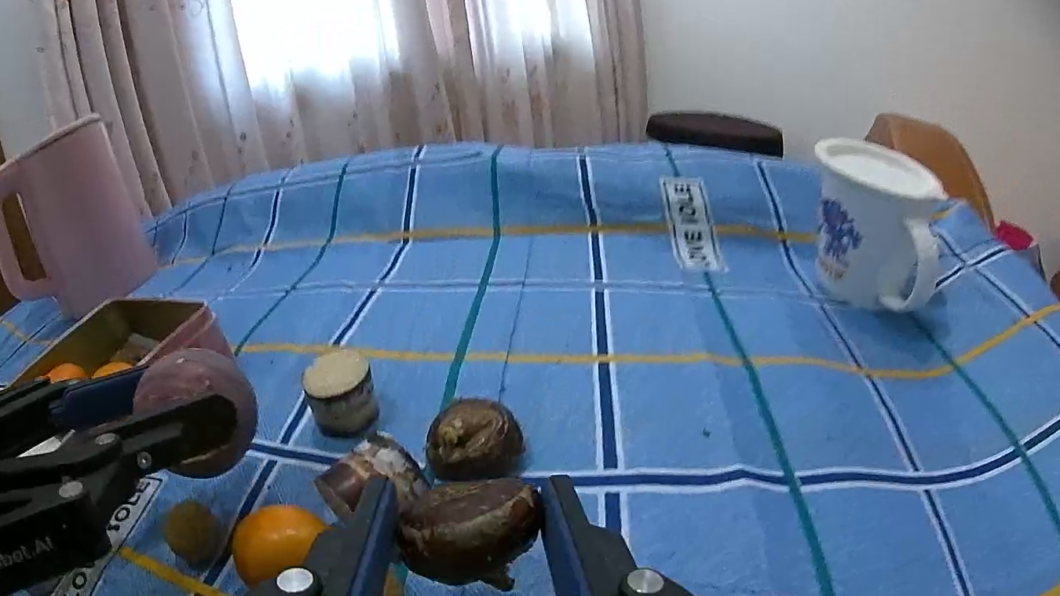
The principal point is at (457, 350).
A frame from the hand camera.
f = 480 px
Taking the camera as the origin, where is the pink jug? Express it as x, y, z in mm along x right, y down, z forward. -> [-414, -157, 381]
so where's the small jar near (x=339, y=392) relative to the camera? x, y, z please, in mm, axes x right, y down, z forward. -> [-55, 12, 208]
